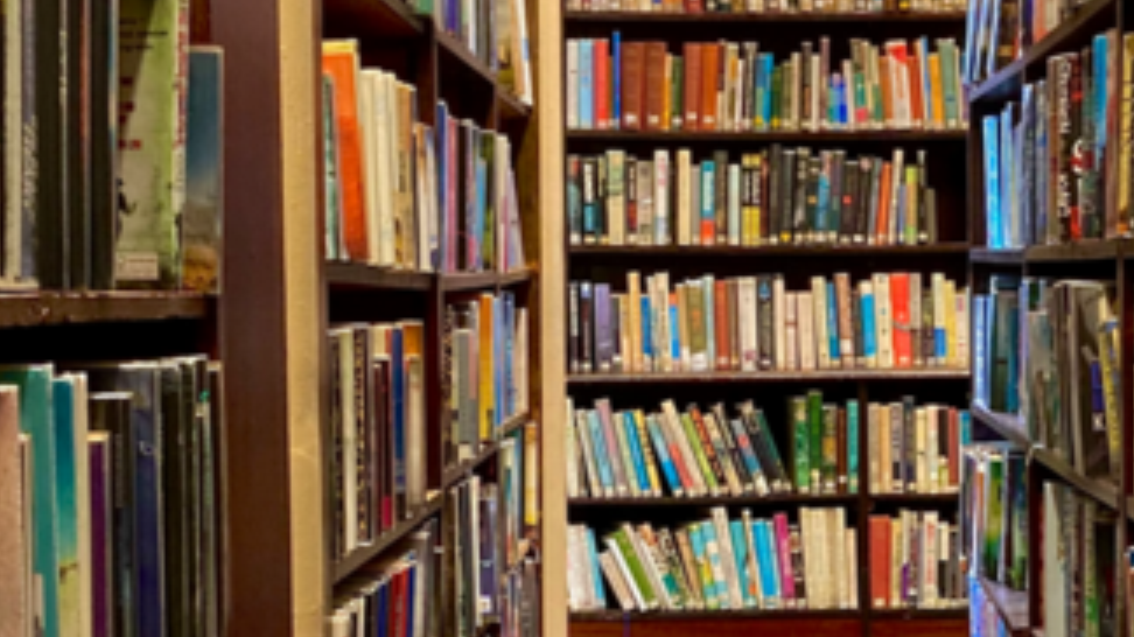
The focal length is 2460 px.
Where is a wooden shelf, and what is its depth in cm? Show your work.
Pixel: (771, 376)
Opposite edges: (568, 379), (967, 372)
Apparent span = √((967 − 568)² + (379 − 372)²) = 399 px
Physical span ≈ 76.8 cm
Depth = focal length × physical span / apparent span = 2460 × 76.8 / 399 = 473.5 cm
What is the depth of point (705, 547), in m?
4.698
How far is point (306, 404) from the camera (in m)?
2.332
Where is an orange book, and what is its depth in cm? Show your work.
Pixel: (348, 148)
Opposite edges: (341, 43), (358, 260)
Apparent span = √((358 − 341)² + (260 − 43)²) = 218 px
Physical span ≈ 22.1 cm
Depth = focal length × physical span / apparent span = 2460 × 22.1 / 218 = 249.4 cm
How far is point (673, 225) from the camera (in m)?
4.735
